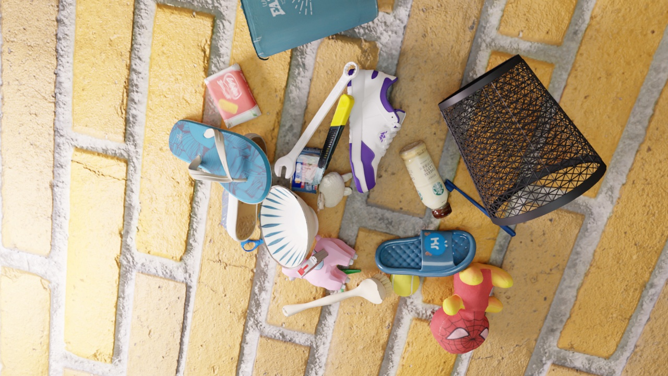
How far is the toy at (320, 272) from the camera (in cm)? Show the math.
Opposite edges: (282, 267), (344, 284)
True size across the line of sight ≈ 14.0 cm
Apparent size = √((344 − 282)² + (284 − 267)²) = 64 px
Focal length ≈ 480 px
Depth = focal length × true size ÷ apparent size = 480 × 14.0 ÷ 64 = 105.0 cm
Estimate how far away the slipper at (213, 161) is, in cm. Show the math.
Opposite edges: (169, 134), (271, 183)
True size across the line of sight ≈ 22.4 cm
Apparent size = √((271 − 169)² + (183 − 134)²) = 113 px
Depth = focal length × true size ÷ apparent size = 480 × 22.4 ÷ 113 = 95.2 cm
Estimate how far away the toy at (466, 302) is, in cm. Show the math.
Opposite edges: (491, 265), (447, 351)
True size across the line of sight ≈ 20.8 cm
Apparent size = √((491 − 447)² + (351 − 265)²) = 97 px
Depth = focal length × true size ÷ apparent size = 480 × 20.8 ÷ 97 = 102.9 cm
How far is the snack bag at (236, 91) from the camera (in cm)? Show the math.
Opposite edges: (220, 71), (244, 122)
True size across the line of sight ≈ 11.7 cm
Apparent size = √((244 − 220)² + (122 − 71)²) = 56 px
Depth = focal length × true size ÷ apparent size = 480 × 11.7 ÷ 56 = 100.3 cm
